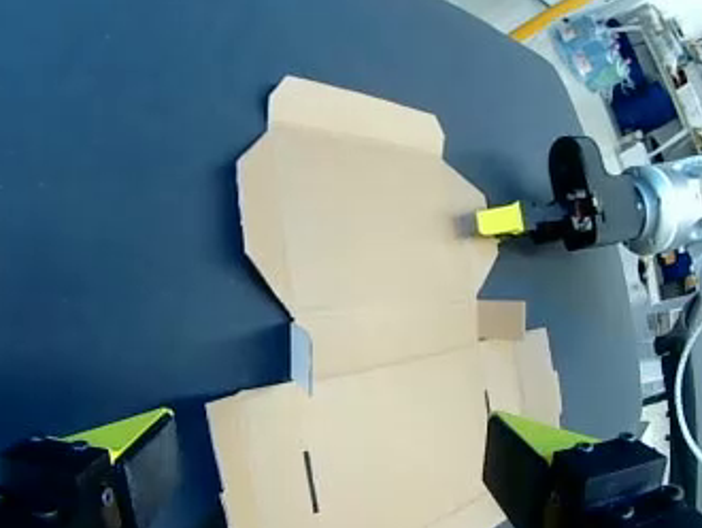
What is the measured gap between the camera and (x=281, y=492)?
25.0 centimetres

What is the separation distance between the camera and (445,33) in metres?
0.502

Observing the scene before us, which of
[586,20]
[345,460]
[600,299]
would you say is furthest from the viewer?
[586,20]

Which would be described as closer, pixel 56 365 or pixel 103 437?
pixel 103 437

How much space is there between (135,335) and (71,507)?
0.181 m

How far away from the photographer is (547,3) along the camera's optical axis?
3.436 meters

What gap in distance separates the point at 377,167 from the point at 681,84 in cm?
463.2

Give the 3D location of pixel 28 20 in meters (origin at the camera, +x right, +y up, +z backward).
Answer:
(-0.214, 0.163, -0.209)

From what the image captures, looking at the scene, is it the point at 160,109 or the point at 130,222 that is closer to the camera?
the point at 130,222

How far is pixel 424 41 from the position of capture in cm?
46.5

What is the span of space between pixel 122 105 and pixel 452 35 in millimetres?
428

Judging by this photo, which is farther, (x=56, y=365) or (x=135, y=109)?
(x=135, y=109)

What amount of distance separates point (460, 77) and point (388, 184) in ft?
0.734

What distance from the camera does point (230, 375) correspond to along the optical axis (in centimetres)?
25.2

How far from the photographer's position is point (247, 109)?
301 mm

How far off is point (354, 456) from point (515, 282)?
0.862ft

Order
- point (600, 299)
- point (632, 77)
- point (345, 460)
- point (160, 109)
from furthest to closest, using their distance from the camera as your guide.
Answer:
point (632, 77) > point (600, 299) > point (345, 460) > point (160, 109)

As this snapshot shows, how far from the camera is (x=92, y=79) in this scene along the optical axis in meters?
0.234

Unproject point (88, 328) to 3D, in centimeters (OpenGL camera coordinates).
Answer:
(-13.9, -3.5, -20.8)

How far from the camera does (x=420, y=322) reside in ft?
1.149

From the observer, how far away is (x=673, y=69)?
3.205 m

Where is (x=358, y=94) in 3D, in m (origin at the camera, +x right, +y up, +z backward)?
(0.007, 0.137, -0.347)

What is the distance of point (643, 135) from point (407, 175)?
4401 mm
